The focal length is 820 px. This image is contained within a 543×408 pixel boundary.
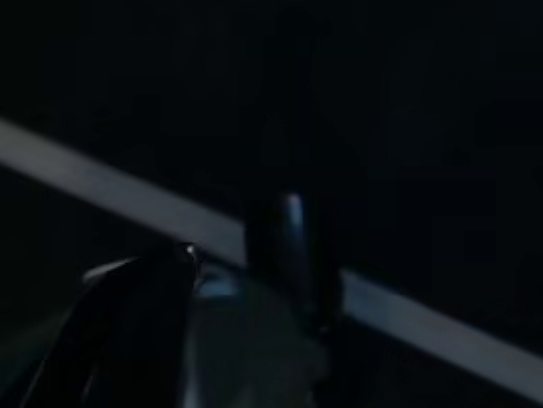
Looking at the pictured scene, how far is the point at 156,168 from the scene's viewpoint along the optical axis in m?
0.64

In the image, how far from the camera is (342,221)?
2.011ft

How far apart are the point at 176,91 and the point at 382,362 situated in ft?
0.85

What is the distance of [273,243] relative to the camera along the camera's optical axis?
57.5 cm

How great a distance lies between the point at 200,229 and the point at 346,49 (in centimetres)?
17.6

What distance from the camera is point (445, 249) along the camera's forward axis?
0.59 m

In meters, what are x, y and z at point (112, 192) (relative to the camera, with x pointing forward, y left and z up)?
(0.647, 0.120, 0.010)

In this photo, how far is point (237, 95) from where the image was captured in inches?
25.06

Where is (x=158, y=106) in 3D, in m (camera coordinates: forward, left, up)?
(0.649, 0.087, 0.078)

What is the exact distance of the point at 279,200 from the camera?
0.59 meters

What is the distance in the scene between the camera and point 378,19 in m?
0.62

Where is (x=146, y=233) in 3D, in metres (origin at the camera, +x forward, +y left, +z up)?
(0.637, 0.092, -0.021)

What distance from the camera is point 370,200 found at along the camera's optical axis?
0.61 meters

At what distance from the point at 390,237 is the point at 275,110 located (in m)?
0.13

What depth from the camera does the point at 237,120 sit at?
635mm
